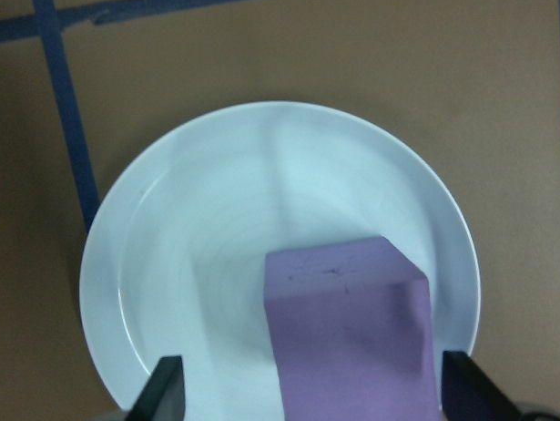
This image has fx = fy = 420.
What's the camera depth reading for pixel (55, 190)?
8.2 in
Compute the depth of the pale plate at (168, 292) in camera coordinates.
8.3 in
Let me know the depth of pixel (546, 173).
8.0 in
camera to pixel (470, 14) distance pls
7.5 in
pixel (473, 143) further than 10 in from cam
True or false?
false
